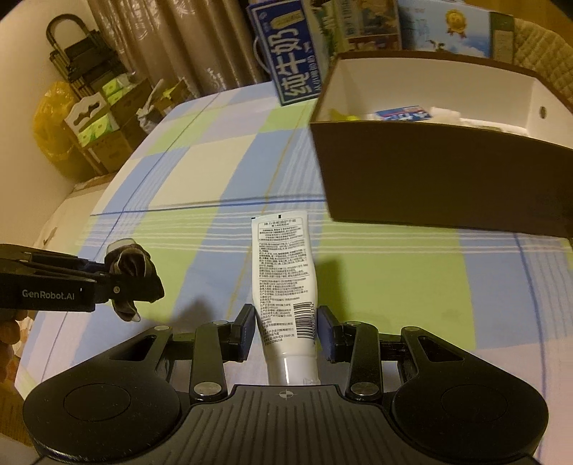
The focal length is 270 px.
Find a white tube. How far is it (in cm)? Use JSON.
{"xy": [283, 267], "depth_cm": 16.3}
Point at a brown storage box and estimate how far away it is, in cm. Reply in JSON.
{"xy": [385, 171], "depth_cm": 21.2}
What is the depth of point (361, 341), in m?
0.08
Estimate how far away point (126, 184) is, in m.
0.48
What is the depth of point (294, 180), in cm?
34.2
